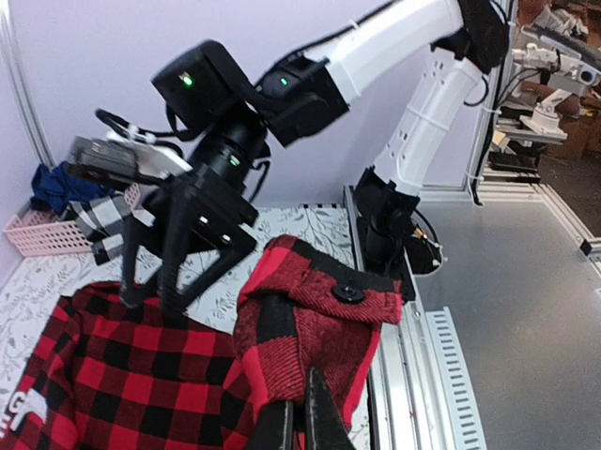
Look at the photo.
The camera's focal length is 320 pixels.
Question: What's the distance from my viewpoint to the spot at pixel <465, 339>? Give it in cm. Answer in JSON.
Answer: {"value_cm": 38.0}

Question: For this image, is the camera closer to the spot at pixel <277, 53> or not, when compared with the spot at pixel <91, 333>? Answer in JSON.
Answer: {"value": false}

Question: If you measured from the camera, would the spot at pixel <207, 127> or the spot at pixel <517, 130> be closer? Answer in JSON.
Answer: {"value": "spot at pixel <207, 127>"}

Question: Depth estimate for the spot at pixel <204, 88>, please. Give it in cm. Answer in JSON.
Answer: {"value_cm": 24.0}

